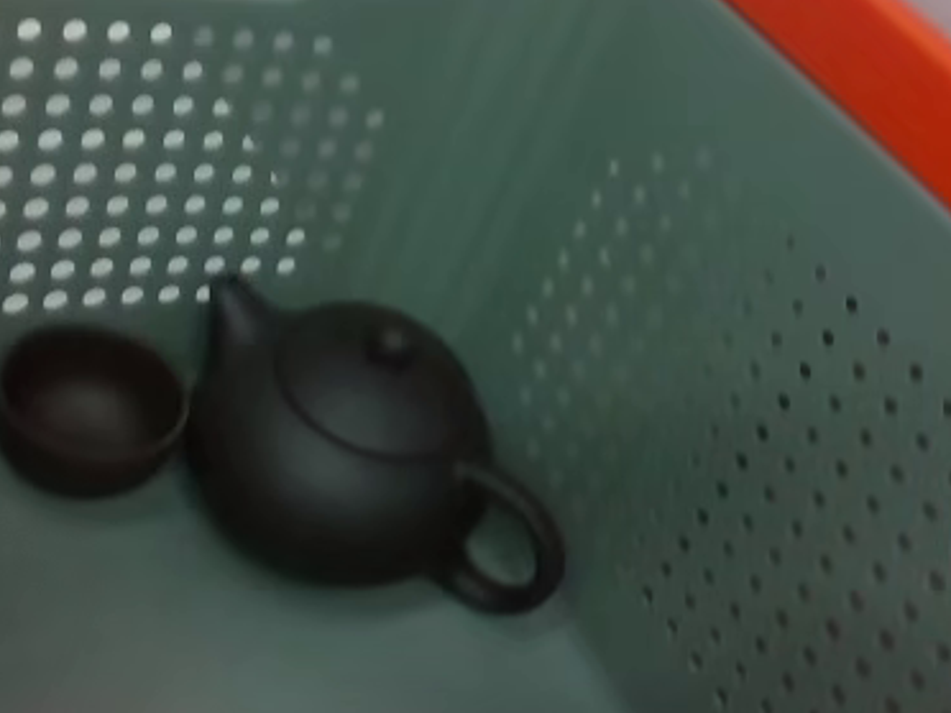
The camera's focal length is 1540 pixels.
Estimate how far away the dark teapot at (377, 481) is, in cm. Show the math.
Actual size ~ 6.8 cm
Opposite edges: (359, 583), (407, 316)
Size in the image = sqrt((407 - 359)**2 + (583 - 316)**2) = 271 px
Distance from the camera = focal length * actual size / size in the image = 1540 * 6.8 / 271 = 38.6 cm
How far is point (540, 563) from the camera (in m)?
0.402
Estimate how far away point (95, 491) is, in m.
0.387
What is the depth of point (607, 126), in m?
0.392
